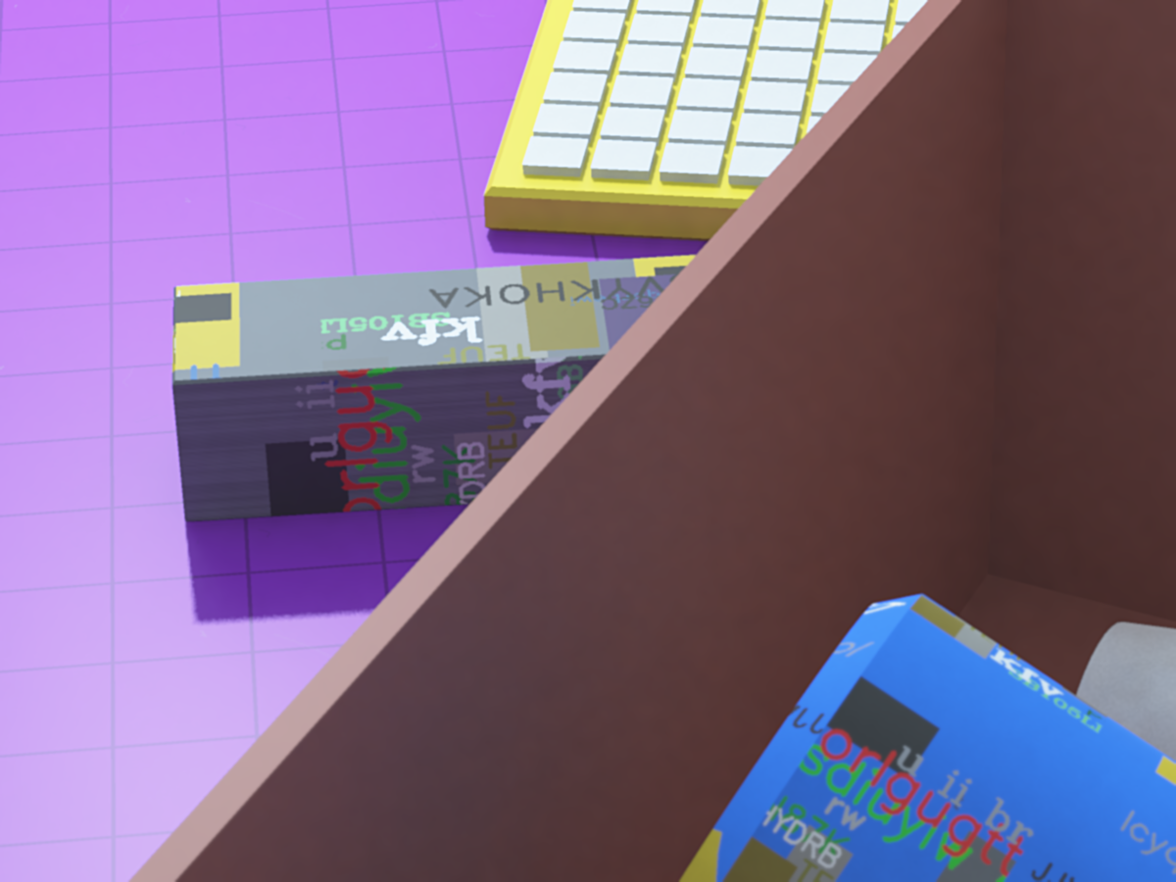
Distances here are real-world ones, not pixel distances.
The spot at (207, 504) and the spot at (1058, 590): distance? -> 8.3 inches.
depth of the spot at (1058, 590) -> 38.9 inches.
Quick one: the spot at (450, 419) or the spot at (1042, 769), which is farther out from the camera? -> The spot at (450, 419).
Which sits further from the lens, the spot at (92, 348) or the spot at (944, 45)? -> The spot at (92, 348).
